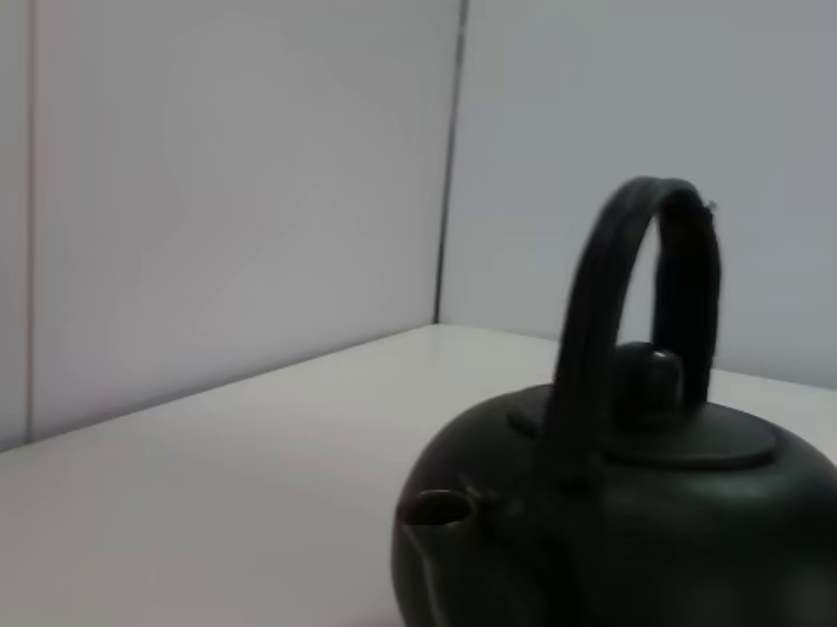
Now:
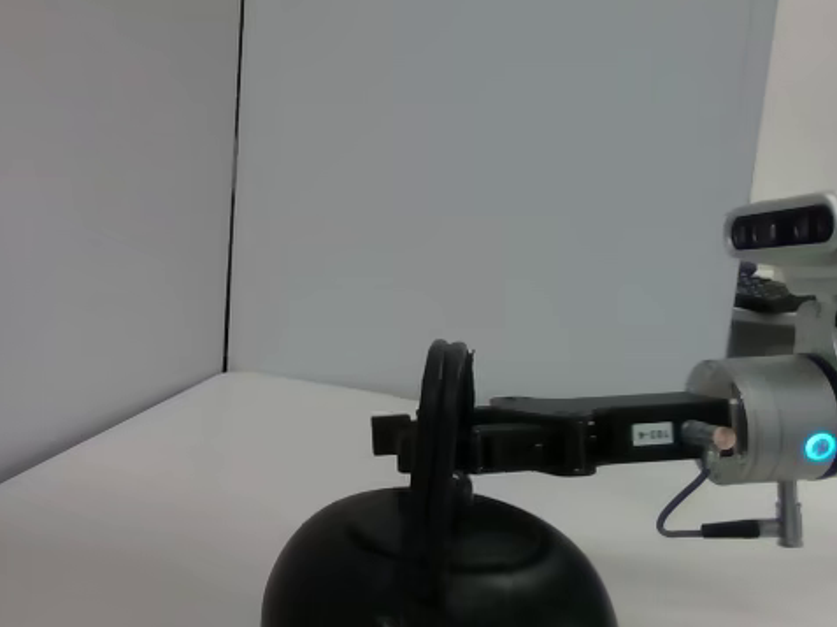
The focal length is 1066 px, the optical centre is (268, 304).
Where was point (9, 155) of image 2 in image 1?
[195, 50]
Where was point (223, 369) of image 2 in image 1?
[434, 321]
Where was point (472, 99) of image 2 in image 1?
[737, 8]
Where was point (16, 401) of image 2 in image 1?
[195, 318]
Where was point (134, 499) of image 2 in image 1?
[309, 426]
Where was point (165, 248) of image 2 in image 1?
[370, 178]
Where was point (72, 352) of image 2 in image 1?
[260, 276]
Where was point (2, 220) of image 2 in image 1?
[185, 120]
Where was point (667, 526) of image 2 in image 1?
out of view
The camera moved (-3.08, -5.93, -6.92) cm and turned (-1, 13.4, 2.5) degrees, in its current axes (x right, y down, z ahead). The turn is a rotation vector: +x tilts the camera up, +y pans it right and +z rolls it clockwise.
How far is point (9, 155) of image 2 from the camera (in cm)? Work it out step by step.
Same point in image 1: (195, 50)
Lens distortion: small
With the camera's turn undone = (195, 50) rotated by (1, -13.4, -2.5) degrees = (-78, 27)
Parallax in y = 27 - 155 = -128 px
Pixels from centre = 27 - 304 = -277 px
Depth = (focal length * move down - pixels from centre * move ahead) / parallax = (1066 * (-5.93) - (-277) * (-6.92)) / (-128) = (-6321.38 - 1916.84) / (-128) = -8238.22 / (-128) = 64.4 cm
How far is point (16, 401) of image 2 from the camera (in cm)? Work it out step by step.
Same point in image 1: (195, 318)
Lens distortion: small
With the camera's turn undone = (195, 318) rotated by (1, -13.4, -2.5) degrees = (-64, 308)
Parallax in y = 308 - 401 = -93 px
Pixels from centre = 308 - 304 = 4 px
Depth = (focal length * move down - pixels from centre * move ahead) / parallax = (1066 * (-5.93) - 4 * (-6.92)) / (-93) = (-6321.38 - (-27.68)) / (-93) = -6293.7 / (-93) = 67.7 cm
